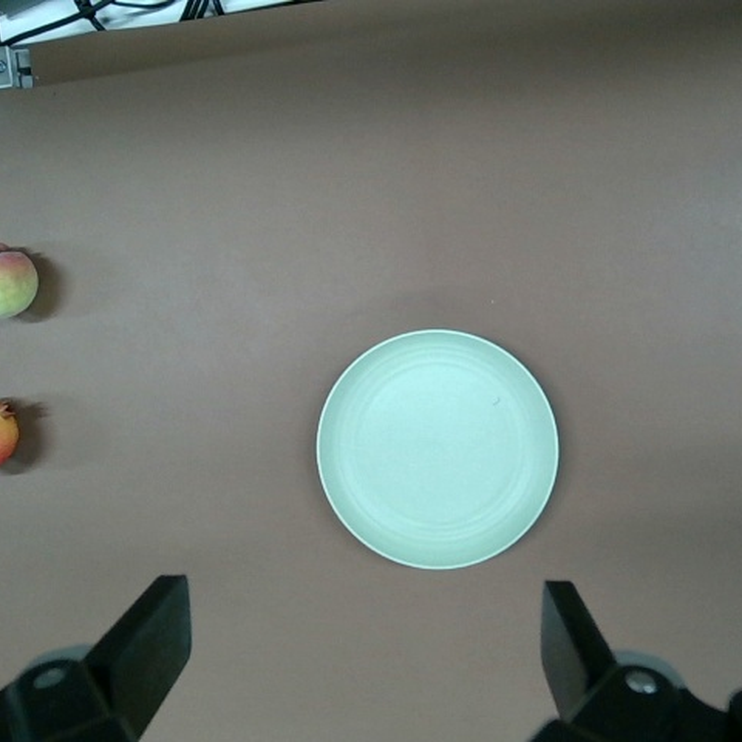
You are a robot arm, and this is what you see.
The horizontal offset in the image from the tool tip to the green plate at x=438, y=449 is four centimetres to the right.
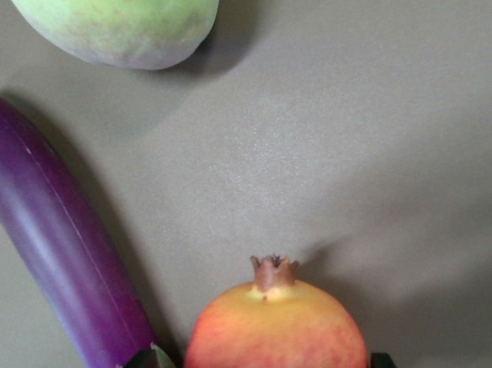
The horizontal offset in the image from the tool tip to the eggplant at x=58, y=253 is ten centimetres to the left.
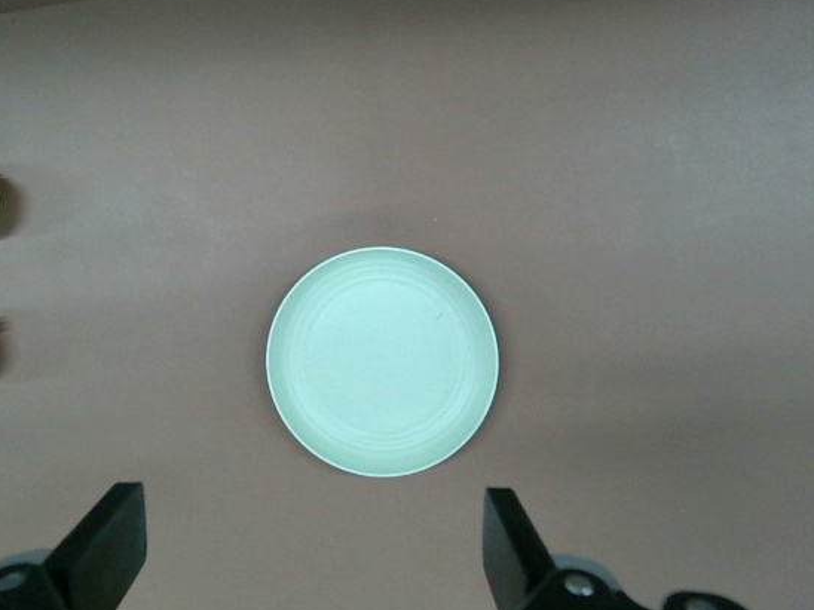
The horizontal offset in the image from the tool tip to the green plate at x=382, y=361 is four centimetres to the right.
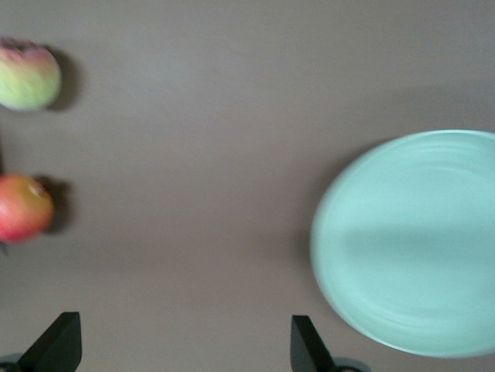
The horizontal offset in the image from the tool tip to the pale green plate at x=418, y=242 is twenty-two centimetres to the right.
